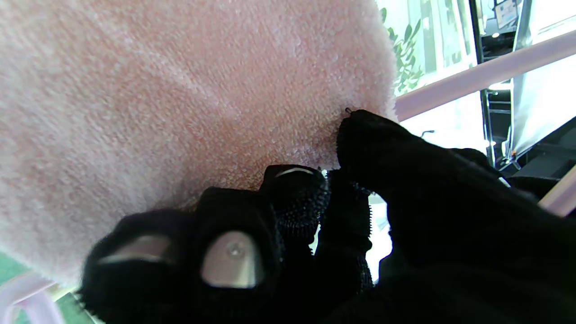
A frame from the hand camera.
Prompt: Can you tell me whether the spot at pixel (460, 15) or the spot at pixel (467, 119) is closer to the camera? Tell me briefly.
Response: the spot at pixel (460, 15)

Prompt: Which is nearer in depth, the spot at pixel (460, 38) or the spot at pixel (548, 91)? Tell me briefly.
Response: The spot at pixel (460, 38).

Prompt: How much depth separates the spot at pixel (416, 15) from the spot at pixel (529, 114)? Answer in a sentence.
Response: The spot at pixel (529, 114) sits 53.2 centimetres further back.

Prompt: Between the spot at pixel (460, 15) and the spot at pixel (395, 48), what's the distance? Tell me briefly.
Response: Estimated: 25.0 centimetres.

